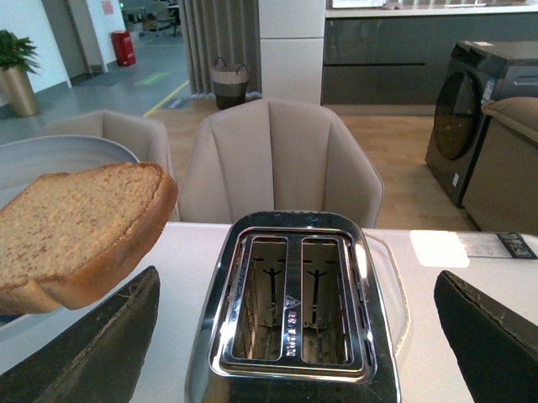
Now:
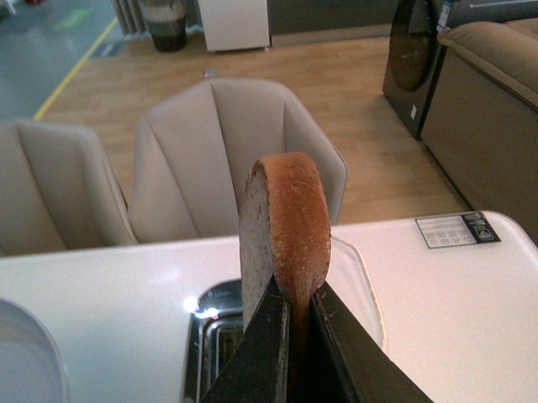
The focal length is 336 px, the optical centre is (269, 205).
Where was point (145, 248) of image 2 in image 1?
[186, 224]
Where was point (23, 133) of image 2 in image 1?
[106, 120]
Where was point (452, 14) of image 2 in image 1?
[496, 89]
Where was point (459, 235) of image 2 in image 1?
[493, 249]
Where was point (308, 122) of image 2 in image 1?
[350, 140]
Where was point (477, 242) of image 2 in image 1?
[512, 257]
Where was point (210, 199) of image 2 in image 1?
[251, 202]
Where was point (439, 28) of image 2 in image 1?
[483, 101]
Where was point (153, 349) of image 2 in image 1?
[181, 300]
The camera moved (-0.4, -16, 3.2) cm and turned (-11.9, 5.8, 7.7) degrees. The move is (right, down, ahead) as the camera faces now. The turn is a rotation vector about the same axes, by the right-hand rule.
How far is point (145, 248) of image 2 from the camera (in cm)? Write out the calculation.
In image 1: (186, 224)
Lens distortion: small
With the camera's turn undone = (186, 224) rotated by (11.9, -5.8, -7.7) degrees = (147, 167)
Parallax in y = 167 - 248 = -81 px
Pixels from centre = 167 - 205 = -38 px
Depth = (focal length · move down - pixels from centre · move ahead) / parallax = (336 · (-16) - (-38) · 3.2) / (-81) = (-5376 - (-121.6)) / (-81) = -5254.4 / (-81) = 64.9 cm
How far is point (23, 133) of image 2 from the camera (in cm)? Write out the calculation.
In image 1: (106, 120)
Lens distortion: small
With the camera's turn undone = (106, 120) rotated by (11.9, -5.8, -7.7) degrees = (31, 62)
Parallax in y = 62 - 133 = -71 px
Pixels from centre = 62 - 205 = -143 px
Depth = (focal length · move down - pixels from centre · move ahead) / parallax = (336 · (-16) - (-143) · 3.2) / (-71) = (-5376 - (-457.6)) / (-71) = -4918.4 / (-71) = 69.3 cm
